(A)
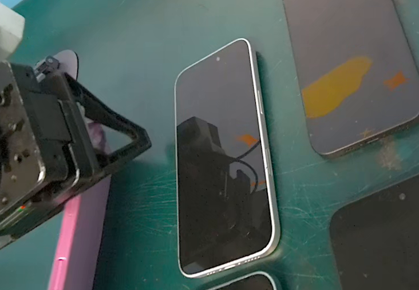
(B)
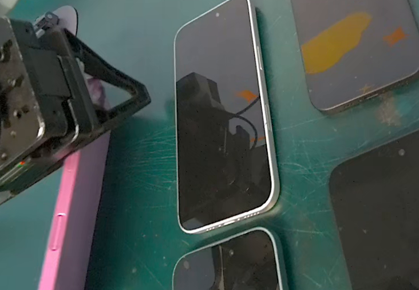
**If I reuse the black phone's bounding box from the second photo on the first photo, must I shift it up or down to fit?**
down

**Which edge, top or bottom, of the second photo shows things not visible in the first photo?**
bottom

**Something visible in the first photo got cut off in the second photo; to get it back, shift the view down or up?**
up

